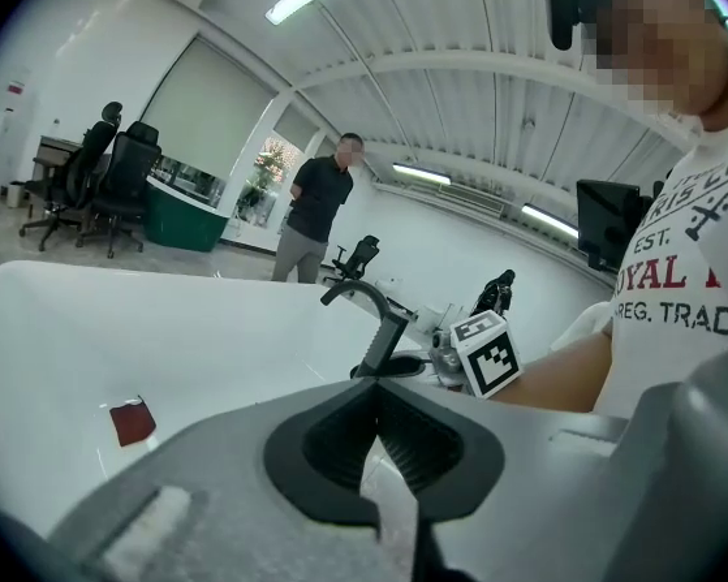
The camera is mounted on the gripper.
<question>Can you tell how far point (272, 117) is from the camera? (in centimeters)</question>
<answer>221.2 cm</answer>
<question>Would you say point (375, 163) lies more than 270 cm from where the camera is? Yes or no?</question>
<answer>yes</answer>
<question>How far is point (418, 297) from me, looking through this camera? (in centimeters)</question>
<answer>419.4 cm</answer>
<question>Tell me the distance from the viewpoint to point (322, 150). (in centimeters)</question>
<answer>327.5 cm</answer>
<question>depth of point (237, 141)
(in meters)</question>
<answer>2.160 m</answer>
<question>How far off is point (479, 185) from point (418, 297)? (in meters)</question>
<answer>2.563 m</answer>
